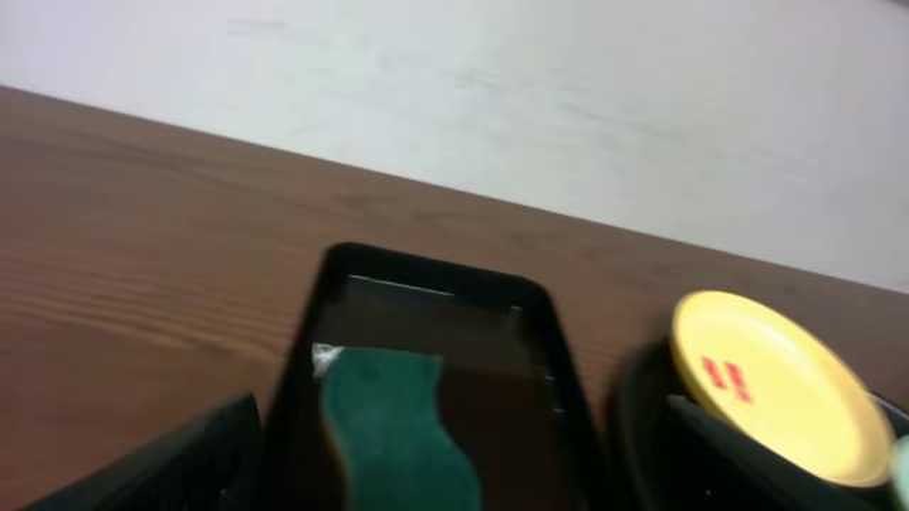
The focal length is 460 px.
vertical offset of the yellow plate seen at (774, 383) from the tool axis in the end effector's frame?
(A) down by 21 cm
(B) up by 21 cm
(A) down by 21 cm
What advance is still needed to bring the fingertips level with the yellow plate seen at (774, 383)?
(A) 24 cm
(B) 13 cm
(A) 24 cm
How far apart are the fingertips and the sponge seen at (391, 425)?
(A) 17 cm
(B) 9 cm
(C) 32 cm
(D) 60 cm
(A) 17 cm
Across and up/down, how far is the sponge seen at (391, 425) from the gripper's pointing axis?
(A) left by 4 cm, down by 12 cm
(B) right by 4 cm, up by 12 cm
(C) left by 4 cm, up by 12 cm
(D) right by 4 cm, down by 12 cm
(A) left by 4 cm, down by 12 cm
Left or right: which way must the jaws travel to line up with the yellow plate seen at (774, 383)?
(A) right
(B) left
(A) right
